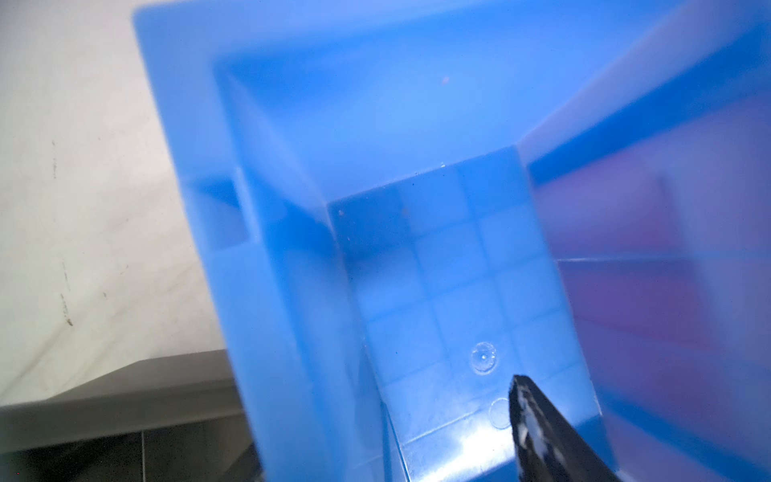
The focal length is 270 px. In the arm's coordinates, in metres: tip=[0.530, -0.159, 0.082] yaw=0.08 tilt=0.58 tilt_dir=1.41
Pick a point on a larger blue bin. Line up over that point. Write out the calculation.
Larger blue bin: at (386, 272)
Going straight down, the gripper lands at: (383, 347)
Gap right in the image ~ 0.002 m
Gap up in the image ~ 0.039 m
Image right, in the arm's axes = (cos(yaw), sin(yaw)) = (cos(0.08), sin(0.08)) = (0.997, 0.080)
Image up, in the arm's axes = (-sin(yaw), cos(yaw)) = (-0.080, 0.997)
Move = gap right * image right + gap up * image up = 0.002 * (0.997, 0.080) + 0.039 * (-0.080, 0.997) = (-0.001, 0.039) m
Goal = tip + move = (0.530, -0.159) + (-0.001, 0.039) = (0.529, -0.120) m
Length of the move = sqrt((-0.001)**2 + 0.039**2) = 0.039 m
Lined up already (within 0.02 m)? 0.039 >= 0.02, so no
